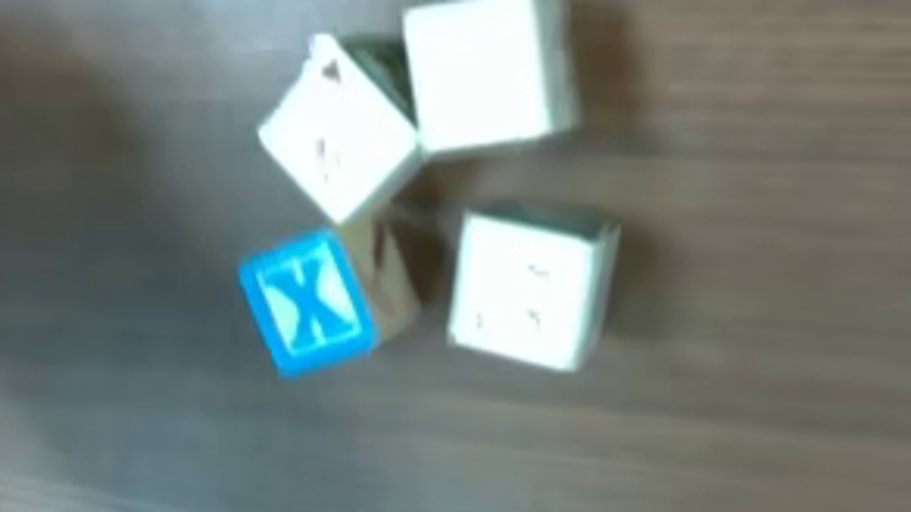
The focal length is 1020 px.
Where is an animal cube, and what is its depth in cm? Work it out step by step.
Pixel: (538, 251)
Opposite edges: (456, 270), (606, 296)
Apparent span = √((606 - 456)² + (296 - 270)²) = 152 px
Real span ≈ 3.3 cm
Distance = focal length × real span / apparent span = 1020 × 3.3 / 152 = 22.1 cm
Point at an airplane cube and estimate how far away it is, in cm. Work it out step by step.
Pixel: (488, 42)
Opposite edges: (414, 81), (569, 59)
Apparent span = √((569 - 414)² + (81 - 59)²) = 157 px
Real span ≈ 3.3 cm
Distance = focal length × real span / apparent span = 1020 × 3.3 / 157 = 21.4 cm
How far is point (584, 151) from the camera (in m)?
0.237
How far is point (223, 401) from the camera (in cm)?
28.8
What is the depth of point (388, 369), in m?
0.269
